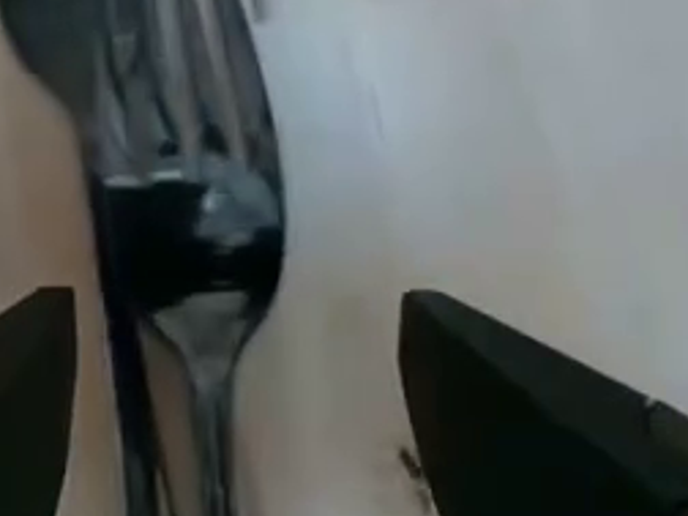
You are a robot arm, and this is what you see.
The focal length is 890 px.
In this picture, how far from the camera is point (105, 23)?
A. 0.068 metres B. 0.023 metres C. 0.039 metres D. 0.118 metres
D.
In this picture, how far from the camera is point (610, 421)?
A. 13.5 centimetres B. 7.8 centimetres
B.
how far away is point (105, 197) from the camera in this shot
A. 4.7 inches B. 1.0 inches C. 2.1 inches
A.
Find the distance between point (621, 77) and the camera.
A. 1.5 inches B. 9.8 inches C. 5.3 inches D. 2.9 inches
C.
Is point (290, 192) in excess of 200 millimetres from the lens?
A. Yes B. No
B.
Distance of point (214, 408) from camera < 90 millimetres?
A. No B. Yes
A.
